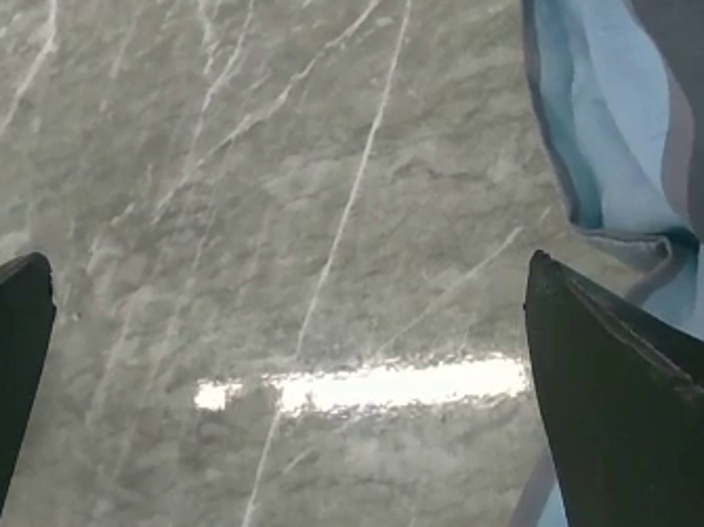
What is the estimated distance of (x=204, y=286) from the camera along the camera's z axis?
1.386ft

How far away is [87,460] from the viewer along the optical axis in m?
0.43

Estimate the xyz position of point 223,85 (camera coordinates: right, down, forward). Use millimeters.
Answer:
(-71, -99, 450)

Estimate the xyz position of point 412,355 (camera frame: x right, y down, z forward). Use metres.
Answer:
(0.026, 0.040, 0.369)

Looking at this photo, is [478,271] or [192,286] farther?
[192,286]

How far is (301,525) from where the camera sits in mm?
371

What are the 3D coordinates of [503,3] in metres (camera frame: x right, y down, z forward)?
(0.073, -0.126, 0.391)

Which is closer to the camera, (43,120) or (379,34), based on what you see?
(379,34)

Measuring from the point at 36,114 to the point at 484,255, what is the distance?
1.007ft

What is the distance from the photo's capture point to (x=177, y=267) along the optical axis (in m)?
0.43

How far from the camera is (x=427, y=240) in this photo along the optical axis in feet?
1.24

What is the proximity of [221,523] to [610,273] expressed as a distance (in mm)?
205

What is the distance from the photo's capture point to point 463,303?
0.36m

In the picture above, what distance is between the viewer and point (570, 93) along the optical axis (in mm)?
298

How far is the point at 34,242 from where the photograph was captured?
0.48 meters

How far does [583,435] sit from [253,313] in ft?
0.97

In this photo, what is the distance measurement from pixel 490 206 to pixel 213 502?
0.19 metres

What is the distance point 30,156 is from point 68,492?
0.668 feet

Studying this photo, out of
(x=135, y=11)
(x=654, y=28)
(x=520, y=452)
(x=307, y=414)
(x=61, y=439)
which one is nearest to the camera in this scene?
(x=654, y=28)

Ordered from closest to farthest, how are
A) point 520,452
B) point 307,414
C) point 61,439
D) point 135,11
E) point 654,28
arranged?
point 654,28 → point 520,452 → point 307,414 → point 61,439 → point 135,11

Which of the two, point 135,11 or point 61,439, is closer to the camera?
point 61,439

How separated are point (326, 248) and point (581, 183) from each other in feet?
0.50

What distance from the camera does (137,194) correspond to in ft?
1.50
